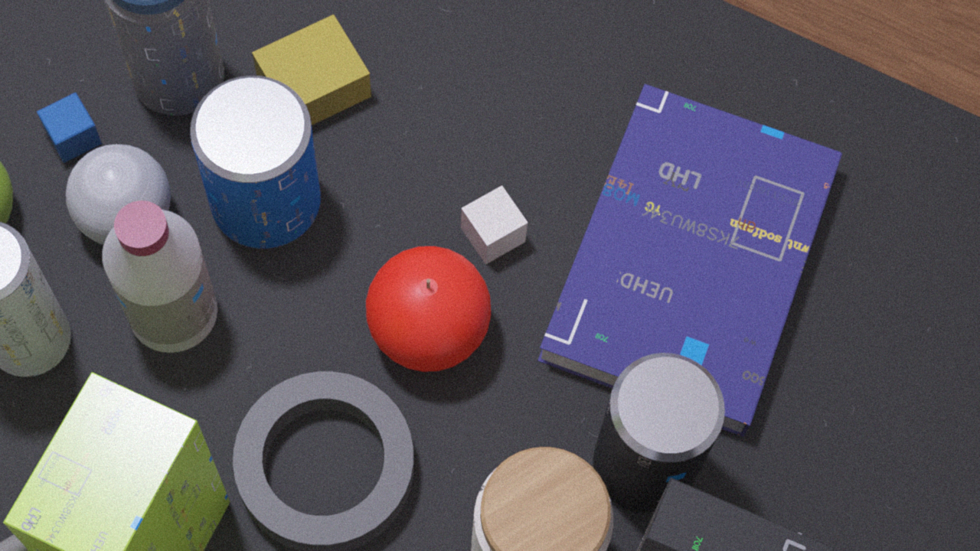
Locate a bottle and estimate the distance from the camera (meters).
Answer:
(160,277), 1.024 meters

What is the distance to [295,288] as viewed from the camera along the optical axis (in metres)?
1.14

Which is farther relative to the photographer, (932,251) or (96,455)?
(932,251)

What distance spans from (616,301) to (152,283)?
0.30m

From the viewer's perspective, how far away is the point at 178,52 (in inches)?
43.55

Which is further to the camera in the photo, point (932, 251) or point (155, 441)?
point (932, 251)

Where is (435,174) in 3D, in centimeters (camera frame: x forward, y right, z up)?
(117.5, -3.7, 6.9)

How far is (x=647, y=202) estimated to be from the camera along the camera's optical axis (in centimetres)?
114.4

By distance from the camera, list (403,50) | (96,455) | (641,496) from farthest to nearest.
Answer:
(403,50), (641,496), (96,455)

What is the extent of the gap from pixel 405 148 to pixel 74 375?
0.27 meters

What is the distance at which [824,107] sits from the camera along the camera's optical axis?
3.952ft

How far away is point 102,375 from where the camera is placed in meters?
1.11

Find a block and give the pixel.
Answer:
(317, 68)

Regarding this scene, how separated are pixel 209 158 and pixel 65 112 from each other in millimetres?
155

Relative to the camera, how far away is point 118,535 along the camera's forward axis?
903 mm

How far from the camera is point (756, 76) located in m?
1.21

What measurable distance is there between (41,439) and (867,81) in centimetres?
61.1

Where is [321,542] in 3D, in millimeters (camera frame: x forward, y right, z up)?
(1050, -103, -163)

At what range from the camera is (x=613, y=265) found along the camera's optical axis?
1126 millimetres
